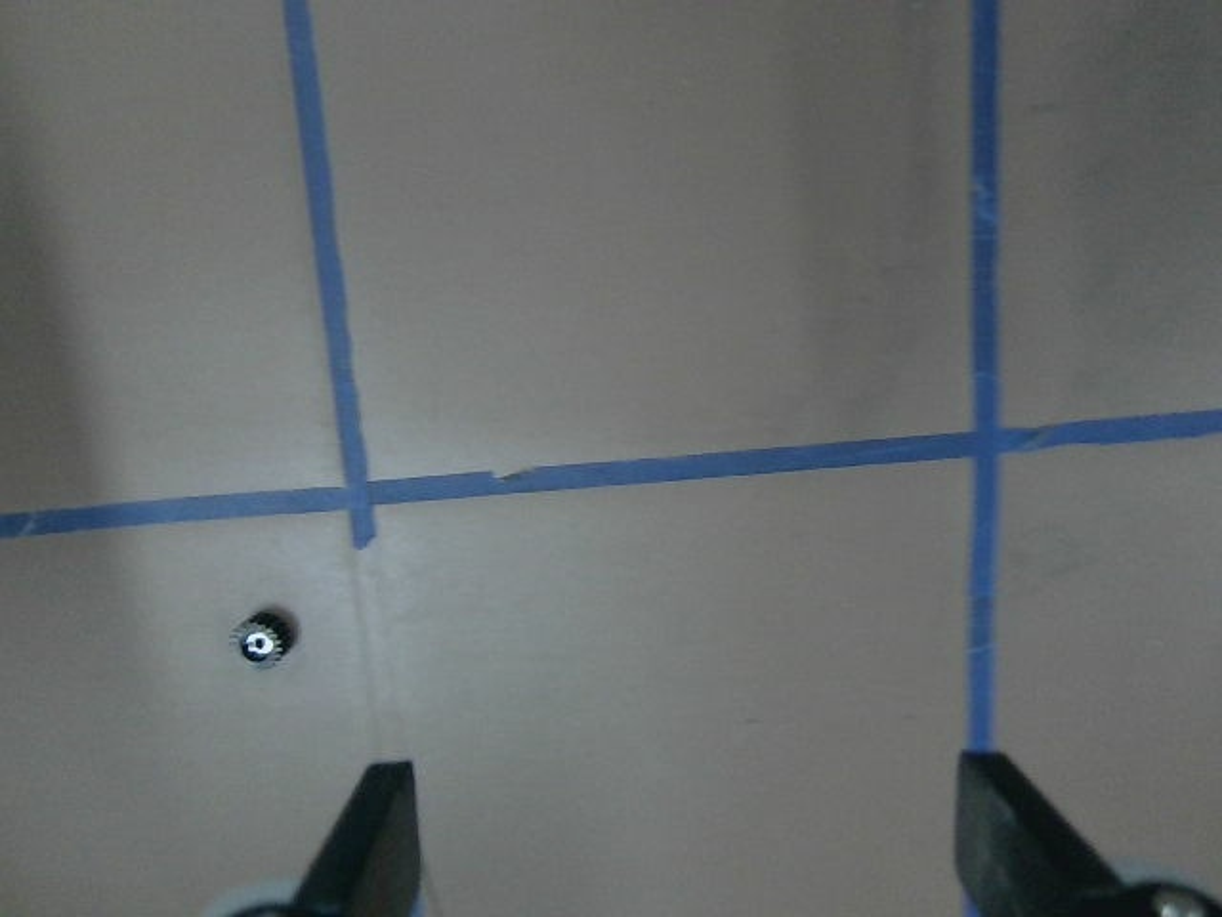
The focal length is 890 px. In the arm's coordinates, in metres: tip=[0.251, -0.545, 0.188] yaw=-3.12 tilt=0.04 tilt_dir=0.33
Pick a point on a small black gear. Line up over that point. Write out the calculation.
Small black gear: pixel (260, 639)
Where the gripper would land: (667, 540)
Offset right in the picture ≈ -0.168 m
Offset up in the picture ≈ -0.037 m
Picture right, in the arm's axes = (cos(yaw), sin(yaw)) = (cos(-3.12), sin(-3.12)) = (-1.000, -0.022)
Picture up, in the arm's axes = (-sin(yaw), cos(yaw)) = (0.022, -1.000)
Move = offset right × picture right + offset up × picture up = -0.168 × (-1.000, -0.022) + (-0.037) × (0.022, -1.000) = (0.167, 0.041) m
Target = tip + move = (0.251, -0.545) + (0.167, 0.041) = (0.418, -0.504) m
Distance to move = √(0.167² + 0.041²) = 0.172 m
Lined up before the move (within 0.02 m)? 0.172 ≥ 0.02, so no
